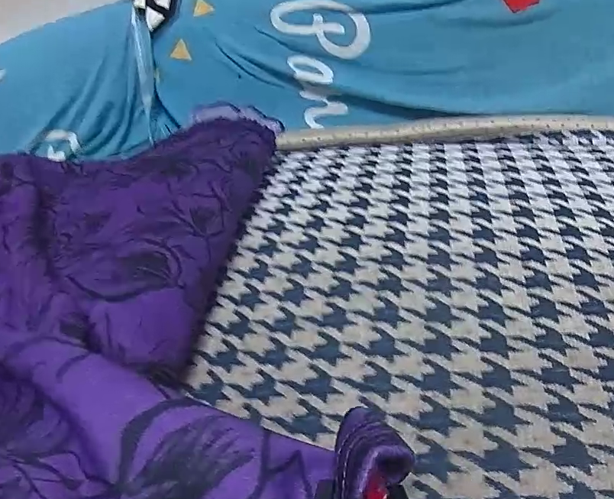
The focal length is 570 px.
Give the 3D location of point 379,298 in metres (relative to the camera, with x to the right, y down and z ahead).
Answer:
(0.035, 0.023, 0.275)

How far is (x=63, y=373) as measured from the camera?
0.21 meters

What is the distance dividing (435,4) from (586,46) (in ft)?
0.45

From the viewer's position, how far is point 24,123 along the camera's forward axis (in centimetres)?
55.5

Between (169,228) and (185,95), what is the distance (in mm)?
257

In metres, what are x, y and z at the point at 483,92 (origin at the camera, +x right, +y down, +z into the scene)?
(0.147, -0.140, 0.466)

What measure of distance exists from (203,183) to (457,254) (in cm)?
15.5

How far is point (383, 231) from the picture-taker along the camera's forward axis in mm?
330

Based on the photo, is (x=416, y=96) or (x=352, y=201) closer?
(x=352, y=201)

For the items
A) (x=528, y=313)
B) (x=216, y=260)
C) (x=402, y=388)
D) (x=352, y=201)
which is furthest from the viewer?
(x=352, y=201)

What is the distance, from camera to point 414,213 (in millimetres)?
344

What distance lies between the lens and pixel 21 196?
1.190 ft

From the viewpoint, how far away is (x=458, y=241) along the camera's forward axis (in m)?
0.31

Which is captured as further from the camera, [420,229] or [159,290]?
[420,229]

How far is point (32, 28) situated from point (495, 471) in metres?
0.65

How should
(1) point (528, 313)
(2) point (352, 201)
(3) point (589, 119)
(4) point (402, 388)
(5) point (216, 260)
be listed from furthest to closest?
(3) point (589, 119) > (2) point (352, 201) > (5) point (216, 260) > (1) point (528, 313) > (4) point (402, 388)

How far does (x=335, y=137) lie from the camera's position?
0.48m

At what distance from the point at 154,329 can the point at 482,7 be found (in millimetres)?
390

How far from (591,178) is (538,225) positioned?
0.09 meters

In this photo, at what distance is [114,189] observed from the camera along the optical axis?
1.172 ft

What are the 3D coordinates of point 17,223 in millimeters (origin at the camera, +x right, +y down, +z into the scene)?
(-186, -24, 335)

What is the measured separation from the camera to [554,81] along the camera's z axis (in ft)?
1.48

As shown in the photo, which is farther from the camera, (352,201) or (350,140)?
(350,140)
